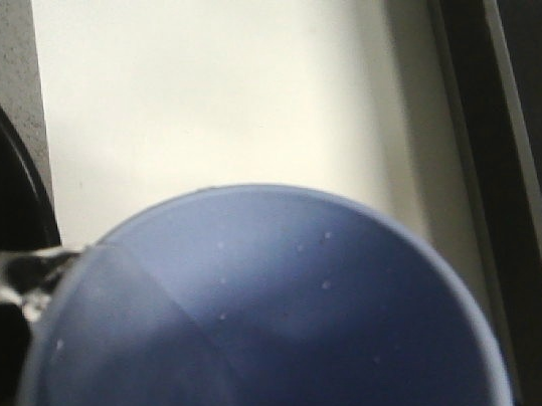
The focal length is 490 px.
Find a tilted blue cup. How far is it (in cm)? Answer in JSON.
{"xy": [269, 352], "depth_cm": 11.7}
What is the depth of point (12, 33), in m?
0.377
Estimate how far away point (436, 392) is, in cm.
8.5
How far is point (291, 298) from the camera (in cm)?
10.9
